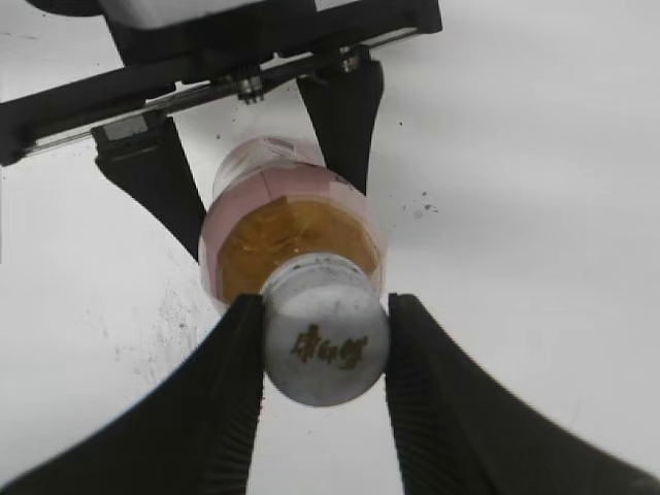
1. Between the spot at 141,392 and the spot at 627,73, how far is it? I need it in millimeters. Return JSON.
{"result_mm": 390}
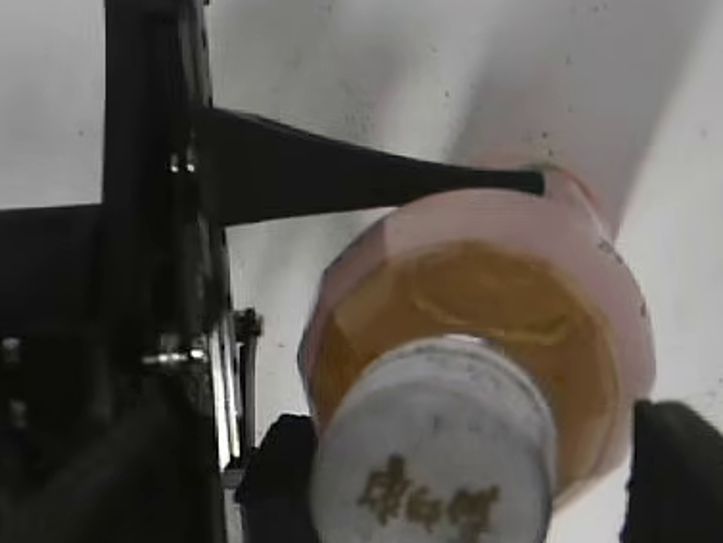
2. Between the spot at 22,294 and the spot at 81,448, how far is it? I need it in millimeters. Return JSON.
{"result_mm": 32}
